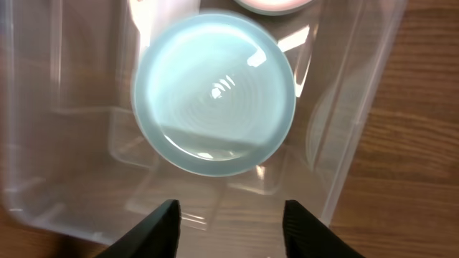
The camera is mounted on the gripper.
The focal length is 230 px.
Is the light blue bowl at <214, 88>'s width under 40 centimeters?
yes

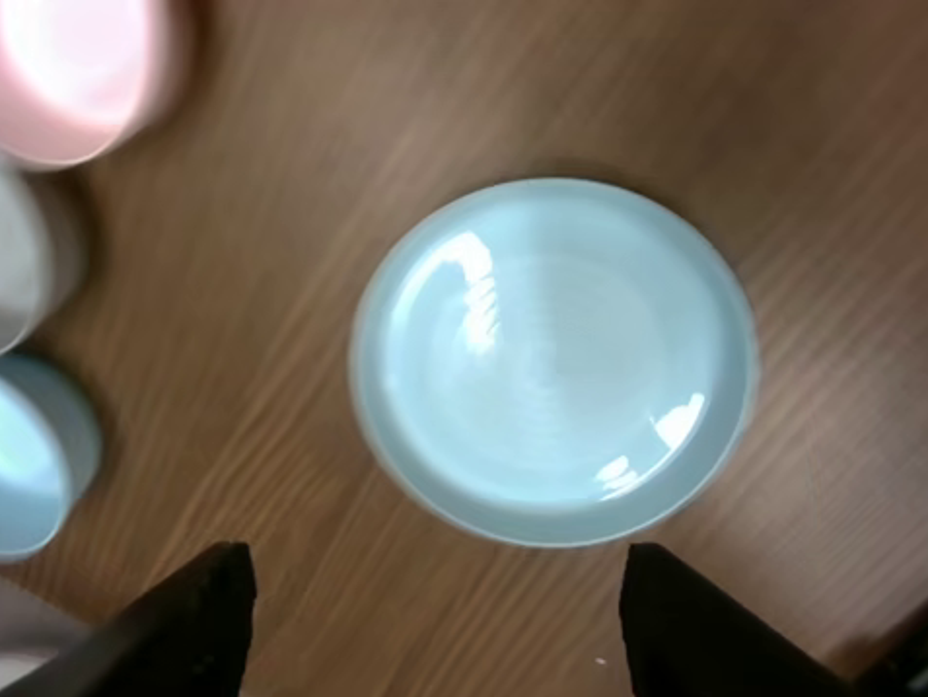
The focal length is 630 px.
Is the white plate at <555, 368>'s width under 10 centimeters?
no

